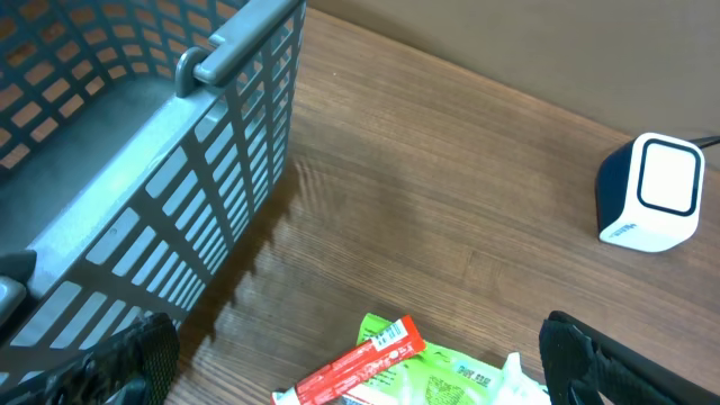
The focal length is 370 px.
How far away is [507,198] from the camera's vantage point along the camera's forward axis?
471 millimetres

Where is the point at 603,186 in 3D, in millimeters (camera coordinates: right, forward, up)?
(319, 476, 22)

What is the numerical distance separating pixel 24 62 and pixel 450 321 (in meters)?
0.492

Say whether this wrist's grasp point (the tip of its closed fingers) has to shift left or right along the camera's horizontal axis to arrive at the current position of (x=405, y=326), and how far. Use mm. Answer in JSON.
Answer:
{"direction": "right", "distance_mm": 43}

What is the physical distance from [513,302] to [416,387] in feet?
0.518

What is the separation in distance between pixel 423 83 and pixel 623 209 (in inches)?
12.00

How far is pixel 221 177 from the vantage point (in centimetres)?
23.8

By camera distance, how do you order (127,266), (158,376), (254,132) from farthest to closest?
(254,132)
(127,266)
(158,376)

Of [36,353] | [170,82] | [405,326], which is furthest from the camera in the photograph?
[170,82]

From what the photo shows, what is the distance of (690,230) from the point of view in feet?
1.366

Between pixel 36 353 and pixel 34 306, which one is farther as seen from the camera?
pixel 36 353

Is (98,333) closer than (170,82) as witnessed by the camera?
Yes

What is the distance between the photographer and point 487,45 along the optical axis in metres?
0.523

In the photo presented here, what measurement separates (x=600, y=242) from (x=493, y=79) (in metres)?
0.280

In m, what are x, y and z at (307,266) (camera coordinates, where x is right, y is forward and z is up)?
(-0.058, 0.399, -0.069)

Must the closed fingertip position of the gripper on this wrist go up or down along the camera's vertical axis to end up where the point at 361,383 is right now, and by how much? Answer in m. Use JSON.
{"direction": "down", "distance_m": 0.131}

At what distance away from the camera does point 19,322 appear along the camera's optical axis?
12.6 cm

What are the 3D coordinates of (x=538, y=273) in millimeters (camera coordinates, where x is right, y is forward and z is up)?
(211, 432, -84)

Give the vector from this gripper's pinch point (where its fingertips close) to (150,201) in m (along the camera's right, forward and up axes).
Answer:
(-0.100, 0.078, 0.034)

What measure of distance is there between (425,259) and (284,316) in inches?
6.65

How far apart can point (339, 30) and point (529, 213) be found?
0.386m

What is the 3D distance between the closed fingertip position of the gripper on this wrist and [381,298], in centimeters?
30.8

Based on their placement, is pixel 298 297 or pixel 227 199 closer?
pixel 227 199

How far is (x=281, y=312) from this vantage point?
0.376m

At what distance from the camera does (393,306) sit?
39.3 cm

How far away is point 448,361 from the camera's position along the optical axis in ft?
1.150

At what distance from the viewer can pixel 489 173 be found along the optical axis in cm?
48.4
